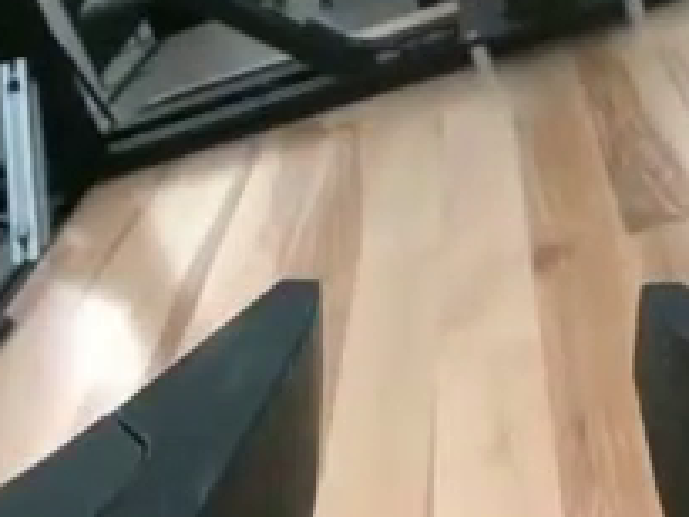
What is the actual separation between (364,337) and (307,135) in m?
0.275

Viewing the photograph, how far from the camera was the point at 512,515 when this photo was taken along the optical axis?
36.8cm

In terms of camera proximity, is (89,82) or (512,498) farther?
(89,82)

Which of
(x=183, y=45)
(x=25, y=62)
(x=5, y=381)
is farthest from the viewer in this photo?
(x=183, y=45)

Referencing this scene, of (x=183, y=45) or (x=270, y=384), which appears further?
(x=183, y=45)

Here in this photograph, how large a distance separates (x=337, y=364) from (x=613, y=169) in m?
0.174

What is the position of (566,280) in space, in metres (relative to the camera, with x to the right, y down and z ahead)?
(0.096, 0.009, 0.472)

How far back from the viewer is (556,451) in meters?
0.385

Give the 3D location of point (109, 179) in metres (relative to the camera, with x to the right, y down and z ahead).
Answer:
(-0.175, -0.060, 0.819)

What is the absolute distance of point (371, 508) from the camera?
395 millimetres

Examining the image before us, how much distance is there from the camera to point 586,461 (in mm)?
374

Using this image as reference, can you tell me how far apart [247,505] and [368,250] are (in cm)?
49.1

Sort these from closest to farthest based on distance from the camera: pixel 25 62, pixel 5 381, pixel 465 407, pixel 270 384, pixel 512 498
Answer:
pixel 270 384, pixel 512 498, pixel 465 407, pixel 5 381, pixel 25 62

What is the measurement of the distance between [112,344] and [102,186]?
26.1 centimetres

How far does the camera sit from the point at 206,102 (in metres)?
0.824

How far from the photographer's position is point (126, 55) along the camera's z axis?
2.838ft

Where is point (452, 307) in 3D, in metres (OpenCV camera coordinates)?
(0.048, 0.020, 0.488)

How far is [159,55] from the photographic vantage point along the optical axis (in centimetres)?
90.7

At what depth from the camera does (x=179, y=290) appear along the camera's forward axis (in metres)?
0.610

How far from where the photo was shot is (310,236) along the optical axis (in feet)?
1.994

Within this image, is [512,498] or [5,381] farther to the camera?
[5,381]

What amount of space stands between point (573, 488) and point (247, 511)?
0.308 meters

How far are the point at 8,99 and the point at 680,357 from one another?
740 millimetres
